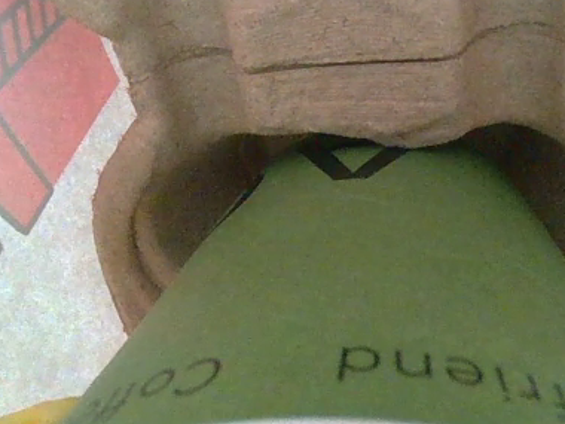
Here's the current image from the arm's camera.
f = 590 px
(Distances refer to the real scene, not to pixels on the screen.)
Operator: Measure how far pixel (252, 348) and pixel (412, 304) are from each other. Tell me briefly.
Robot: Looks like 18 mm.
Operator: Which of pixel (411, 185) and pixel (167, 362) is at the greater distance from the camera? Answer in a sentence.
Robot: My answer is pixel (411, 185).
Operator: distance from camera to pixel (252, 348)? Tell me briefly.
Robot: Roughly 59 mm.
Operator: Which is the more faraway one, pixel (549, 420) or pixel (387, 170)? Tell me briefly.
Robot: Pixel (387, 170), by depth.
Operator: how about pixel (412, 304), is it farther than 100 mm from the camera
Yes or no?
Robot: No.
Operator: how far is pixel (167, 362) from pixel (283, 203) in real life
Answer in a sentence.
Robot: That's roughly 34 mm.
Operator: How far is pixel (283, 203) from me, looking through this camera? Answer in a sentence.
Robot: The camera is 89 mm from pixel (283, 203).
